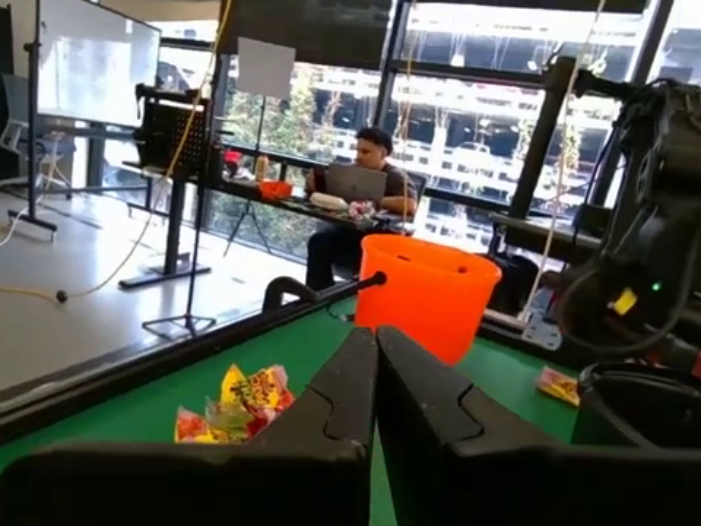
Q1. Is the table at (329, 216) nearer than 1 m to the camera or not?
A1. No

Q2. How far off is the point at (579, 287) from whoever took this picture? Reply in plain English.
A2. I'd estimate 0.51 m.

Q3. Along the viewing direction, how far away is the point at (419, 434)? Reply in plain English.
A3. 0.07 m.

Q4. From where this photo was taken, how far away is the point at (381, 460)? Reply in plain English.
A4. Somewhere near 0.39 m.

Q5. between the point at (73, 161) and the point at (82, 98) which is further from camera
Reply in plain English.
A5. Looks like the point at (73, 161).

